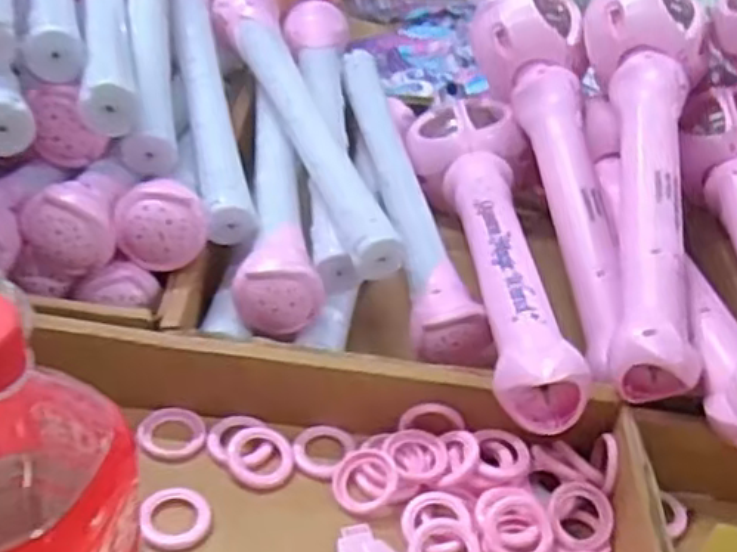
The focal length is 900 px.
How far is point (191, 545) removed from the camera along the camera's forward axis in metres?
0.451

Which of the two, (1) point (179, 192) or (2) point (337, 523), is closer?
(2) point (337, 523)

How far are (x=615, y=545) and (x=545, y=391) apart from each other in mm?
92

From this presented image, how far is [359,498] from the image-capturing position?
487 millimetres

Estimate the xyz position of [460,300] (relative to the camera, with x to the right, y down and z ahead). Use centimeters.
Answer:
(5.7, 1.5, 56.3)

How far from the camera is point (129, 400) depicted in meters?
0.517

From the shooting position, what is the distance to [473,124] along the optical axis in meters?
0.696

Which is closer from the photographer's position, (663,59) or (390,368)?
(390,368)

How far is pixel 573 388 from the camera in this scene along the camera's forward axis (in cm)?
47.0

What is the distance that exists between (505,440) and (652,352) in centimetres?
9.5

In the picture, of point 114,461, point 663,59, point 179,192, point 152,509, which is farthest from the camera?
point 663,59

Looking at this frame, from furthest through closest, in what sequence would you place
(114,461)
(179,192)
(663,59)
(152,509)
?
(663,59), (179,192), (152,509), (114,461)

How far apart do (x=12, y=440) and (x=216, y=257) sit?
0.261 m

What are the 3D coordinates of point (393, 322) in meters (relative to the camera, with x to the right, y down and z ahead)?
(0.017, 0.032, 0.607)

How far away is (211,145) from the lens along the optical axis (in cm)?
60.3

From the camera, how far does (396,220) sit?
64.4 centimetres

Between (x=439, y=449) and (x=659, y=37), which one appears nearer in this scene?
(x=439, y=449)

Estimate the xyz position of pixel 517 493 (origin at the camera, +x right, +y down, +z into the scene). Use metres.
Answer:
(0.080, 0.117, 0.480)

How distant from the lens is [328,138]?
610 millimetres

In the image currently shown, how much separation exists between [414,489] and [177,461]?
0.132m

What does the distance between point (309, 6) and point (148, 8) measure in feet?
0.504

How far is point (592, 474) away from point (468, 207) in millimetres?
216

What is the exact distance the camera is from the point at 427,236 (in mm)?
621
